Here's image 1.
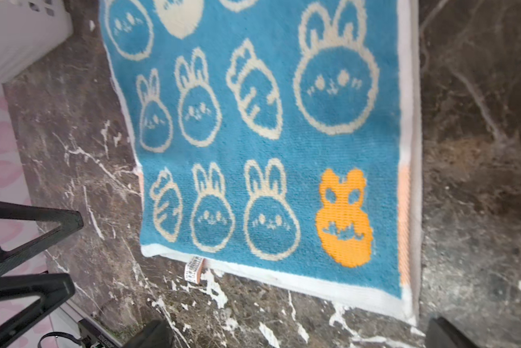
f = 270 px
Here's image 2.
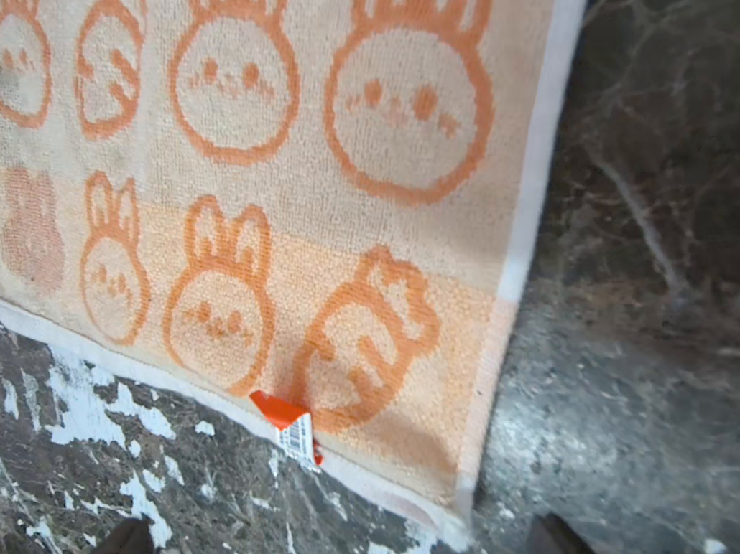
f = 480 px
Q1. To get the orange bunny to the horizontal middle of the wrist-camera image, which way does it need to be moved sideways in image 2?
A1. Right

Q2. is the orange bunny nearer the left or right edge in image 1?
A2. Right

